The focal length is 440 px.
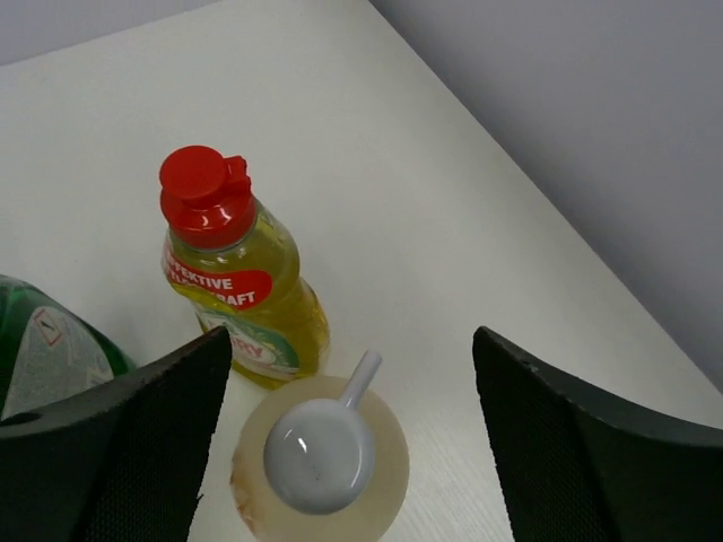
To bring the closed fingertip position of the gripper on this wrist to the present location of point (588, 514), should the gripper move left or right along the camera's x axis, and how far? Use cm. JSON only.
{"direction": "right", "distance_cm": 4.3}

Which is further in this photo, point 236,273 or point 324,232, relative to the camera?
point 324,232

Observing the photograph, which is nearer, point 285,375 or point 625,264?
point 285,375

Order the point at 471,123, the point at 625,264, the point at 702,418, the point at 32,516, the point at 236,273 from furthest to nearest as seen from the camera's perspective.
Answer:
the point at 471,123
the point at 625,264
the point at 702,418
the point at 236,273
the point at 32,516

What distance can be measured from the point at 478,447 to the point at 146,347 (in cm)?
24.8

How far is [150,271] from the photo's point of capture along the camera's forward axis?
34.7cm

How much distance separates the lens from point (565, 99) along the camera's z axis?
378mm

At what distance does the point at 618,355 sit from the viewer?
34.5 centimetres

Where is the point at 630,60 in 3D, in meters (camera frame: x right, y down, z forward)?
(0.194, -0.154, 0.314)

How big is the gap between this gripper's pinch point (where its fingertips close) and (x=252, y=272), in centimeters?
4.5

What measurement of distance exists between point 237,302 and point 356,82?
353 mm

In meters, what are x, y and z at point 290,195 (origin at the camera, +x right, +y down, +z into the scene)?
(-0.062, -0.069, 0.387)

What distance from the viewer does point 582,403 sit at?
3.34 inches

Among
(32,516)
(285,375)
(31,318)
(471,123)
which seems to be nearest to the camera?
(32,516)

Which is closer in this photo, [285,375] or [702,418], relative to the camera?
[285,375]

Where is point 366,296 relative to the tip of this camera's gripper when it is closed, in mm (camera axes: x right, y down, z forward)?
(8, -3, 202)

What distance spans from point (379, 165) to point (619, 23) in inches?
8.21

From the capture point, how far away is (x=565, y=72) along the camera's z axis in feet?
1.20

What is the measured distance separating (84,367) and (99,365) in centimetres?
1.7

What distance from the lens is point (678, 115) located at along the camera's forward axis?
0.998ft

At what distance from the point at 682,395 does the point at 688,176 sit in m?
0.17

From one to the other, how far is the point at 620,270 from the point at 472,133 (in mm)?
191

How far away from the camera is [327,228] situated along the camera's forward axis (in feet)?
1.23

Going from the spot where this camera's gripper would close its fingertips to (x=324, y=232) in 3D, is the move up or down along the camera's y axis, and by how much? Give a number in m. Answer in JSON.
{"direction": "up", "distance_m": 0.056}

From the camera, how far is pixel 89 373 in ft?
0.76

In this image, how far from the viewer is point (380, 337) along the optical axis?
1.106ft

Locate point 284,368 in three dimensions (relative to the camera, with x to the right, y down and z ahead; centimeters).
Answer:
(-4.5, 5.5, 25.7)
